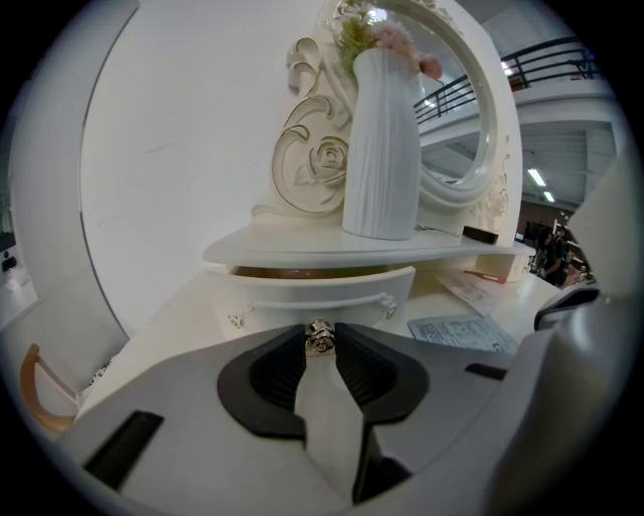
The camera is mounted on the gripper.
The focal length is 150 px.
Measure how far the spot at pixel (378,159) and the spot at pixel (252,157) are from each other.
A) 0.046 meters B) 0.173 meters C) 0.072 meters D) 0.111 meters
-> B
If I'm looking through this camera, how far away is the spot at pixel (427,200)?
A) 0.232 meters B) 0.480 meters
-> A
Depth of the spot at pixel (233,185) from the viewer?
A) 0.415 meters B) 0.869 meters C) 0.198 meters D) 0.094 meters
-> C
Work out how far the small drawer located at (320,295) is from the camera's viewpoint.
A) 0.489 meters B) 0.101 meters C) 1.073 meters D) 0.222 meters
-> B
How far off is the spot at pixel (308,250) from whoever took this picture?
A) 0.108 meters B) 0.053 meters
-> A
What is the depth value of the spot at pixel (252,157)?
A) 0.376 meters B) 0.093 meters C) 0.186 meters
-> C
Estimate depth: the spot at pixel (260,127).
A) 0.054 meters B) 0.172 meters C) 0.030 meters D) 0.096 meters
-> B
